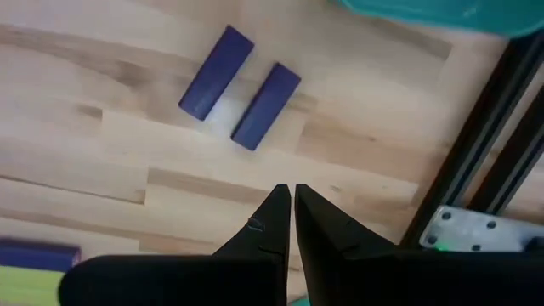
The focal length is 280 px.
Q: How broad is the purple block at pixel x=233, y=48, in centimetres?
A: approximately 2.4 centimetres
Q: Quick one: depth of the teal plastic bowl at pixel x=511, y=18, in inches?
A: approximately 7.6 inches
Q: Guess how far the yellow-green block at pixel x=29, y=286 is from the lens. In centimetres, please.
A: approximately 28.3 centimetres
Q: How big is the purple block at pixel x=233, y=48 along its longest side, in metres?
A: approximately 0.075 metres
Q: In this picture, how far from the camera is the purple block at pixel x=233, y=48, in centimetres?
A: approximately 21.2 centimetres
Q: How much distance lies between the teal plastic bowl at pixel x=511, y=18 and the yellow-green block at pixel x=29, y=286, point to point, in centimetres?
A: approximately 48.7 centimetres
